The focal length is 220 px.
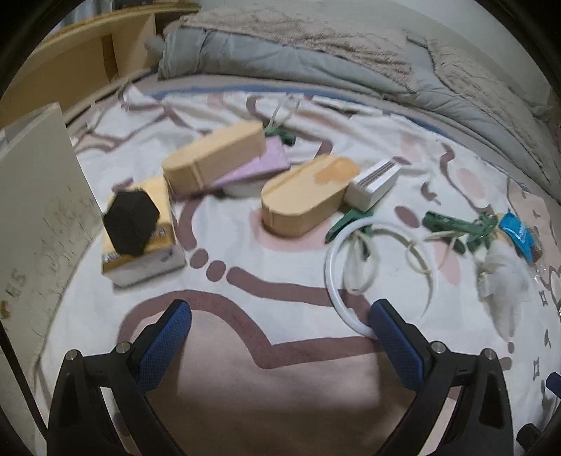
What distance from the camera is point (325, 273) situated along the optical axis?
0.128 m

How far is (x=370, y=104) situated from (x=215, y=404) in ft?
1.790

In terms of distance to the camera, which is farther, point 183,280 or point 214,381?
point 183,280

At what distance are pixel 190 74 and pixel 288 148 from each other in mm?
515

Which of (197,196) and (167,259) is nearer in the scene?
(167,259)

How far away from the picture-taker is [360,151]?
0.653 feet

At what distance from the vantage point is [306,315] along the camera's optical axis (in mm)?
110

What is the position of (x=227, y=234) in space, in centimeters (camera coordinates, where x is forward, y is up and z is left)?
(14.1, 0.4, 3.4)

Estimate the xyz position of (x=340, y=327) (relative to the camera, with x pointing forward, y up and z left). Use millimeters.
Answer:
(106, -47, -33)

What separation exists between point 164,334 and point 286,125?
22.7cm

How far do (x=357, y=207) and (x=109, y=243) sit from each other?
6.68 inches

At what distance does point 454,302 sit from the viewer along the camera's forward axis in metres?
0.113

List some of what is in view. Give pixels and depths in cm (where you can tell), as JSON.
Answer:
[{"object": "white ring", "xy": [345, 280]}, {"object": "black hexagonal block", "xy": [130, 226], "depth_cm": 9.1}, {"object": "small white striped box", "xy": [373, 182], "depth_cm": 14.5}, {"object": "wooden shelf", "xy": [80, 63]}, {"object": "patterned blanket", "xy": [280, 379], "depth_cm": 8.9}, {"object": "storage box", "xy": [38, 196]}]

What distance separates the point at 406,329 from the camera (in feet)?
0.241

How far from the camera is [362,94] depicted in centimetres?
43.0

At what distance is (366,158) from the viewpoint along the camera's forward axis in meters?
0.192

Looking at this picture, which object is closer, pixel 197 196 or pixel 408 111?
pixel 197 196

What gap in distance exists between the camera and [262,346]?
9.9cm
